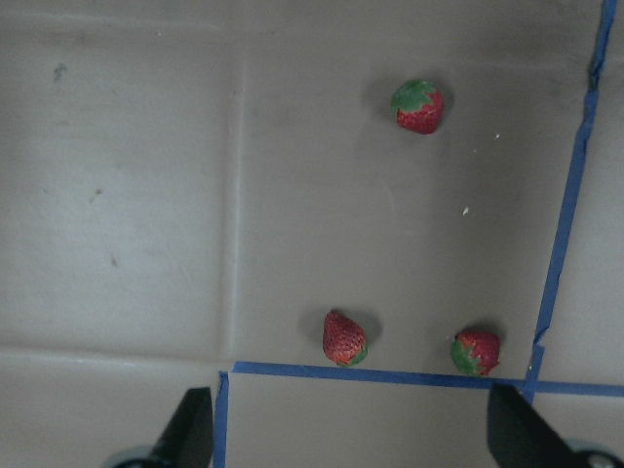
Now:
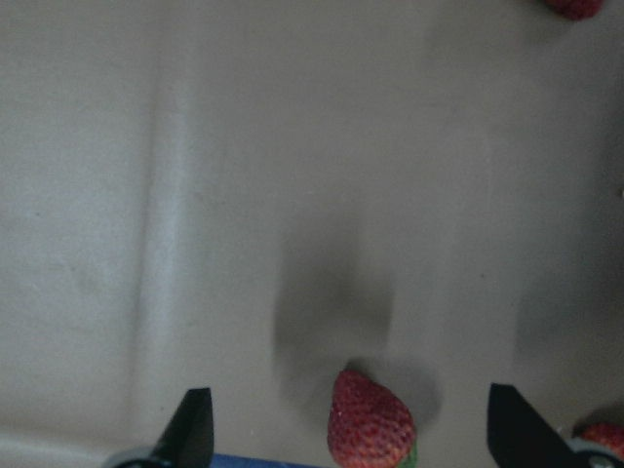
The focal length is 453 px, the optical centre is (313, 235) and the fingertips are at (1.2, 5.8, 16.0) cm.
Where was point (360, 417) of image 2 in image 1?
[337, 333]
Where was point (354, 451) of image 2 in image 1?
[335, 349]
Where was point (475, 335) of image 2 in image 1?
[395, 290]
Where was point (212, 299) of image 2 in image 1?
[258, 283]
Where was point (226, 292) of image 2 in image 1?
[265, 278]
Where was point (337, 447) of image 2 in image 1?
[327, 347]
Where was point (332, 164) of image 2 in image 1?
[314, 211]
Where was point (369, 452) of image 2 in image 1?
[342, 348]
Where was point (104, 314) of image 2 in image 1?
[204, 293]
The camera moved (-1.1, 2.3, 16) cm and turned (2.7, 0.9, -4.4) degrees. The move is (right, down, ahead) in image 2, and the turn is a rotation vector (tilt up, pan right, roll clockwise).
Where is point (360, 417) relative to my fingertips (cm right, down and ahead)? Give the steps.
In image 1: (337, 333)
Lens distortion: small
With the camera's turn undone = (337, 333) rotated by (-2.7, -0.9, 4.4) degrees = (322, 357)
Parallax in y = 357 − 417 = -60 px
Pixels from centre = 357 − 235 = 122 px
Depth = (focal length × move down − pixels from centre × move ahead) ÷ parallax = (453 × 2.3 − 122 × 16) ÷ (-60) = (1041.9 − 1952) ÷ (-60) = -910.1 ÷ (-60) = 15.2 cm
Right of the camera = (x − centre x) × depth ÷ focal length = (360 − 313) × 15.2 ÷ 453 = 1.6 cm
Down from the camera = (y − centre y) × depth ÷ focal length = (417 − 235) × 15.2 ÷ 453 = 6.1 cm
From the fingertips = (right, down, depth) − fingertips = (1.6, 6.1, 15.2) − (1.2, 5.8, 16.0) = (0.4, 0.3, -0.8) cm
If I closed now, would that point be between the fingertips? yes
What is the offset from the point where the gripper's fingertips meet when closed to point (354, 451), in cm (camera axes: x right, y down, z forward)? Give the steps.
In image 1: (335, 349)
Lens distortion: small
With the camera's turn undone = (335, 349) rotated by (-2.7, -0.9, 4.4) degrees = (318, 373)
Parallax in y = 373 − 451 = -78 px
Pixels from centre = 373 − 235 = 138 px
Depth = (focal length × move down − pixels from centre × move ahead) ÷ parallax = (453 × 2.3 − 138 × 16) ÷ (-78) = (1041.9 − 2208) ÷ (-78) = -1166.1 ÷ (-78) = 14.9 cm
Right of the camera = (x − centre x) × depth ÷ focal length = (354 − 313) × 14.9 ÷ 453 = 1.3 cm
Down from the camera = (y − centre y) × depth ÷ focal length = (451 − 235) × 14.9 ÷ 453 = 7.1 cm
From the fingertips = (right, down, depth) − fingertips = (1.3, 7.1, 14.9) − (1.2, 5.8, 16.0) = (0.1, 1.3, -1.1) cm
If I closed now, would that point be between the fingertips? maybe
